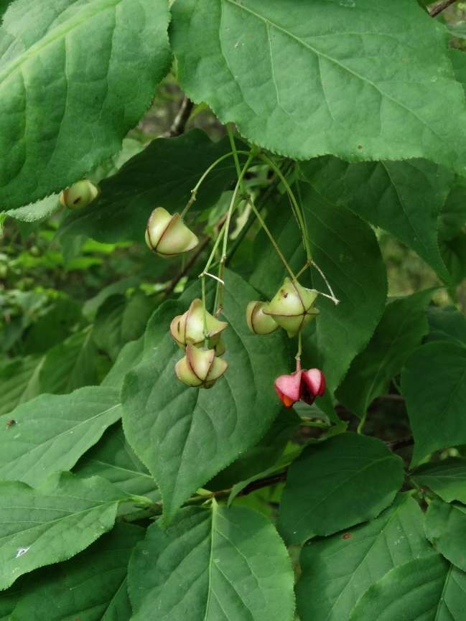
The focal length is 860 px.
> Guess how far the thin green stem at (292, 199) is from the lens. A rough figure will do.
20 cm
> For the hanging fruit cluster at (259, 314) and the spot at (98, 218), which is farther from the camera?
the spot at (98, 218)
> Which is further into the scene, the green leaf at (197, 413) or the spot at (348, 70)?
the green leaf at (197, 413)
> Tell me the distance from the camera to the unripe fruit capsule at (292, 307). A rough figure will do.
19 cm
> Along the viewing direction, how far away is the spot at (92, 425)? A rough figure will do.
24 cm
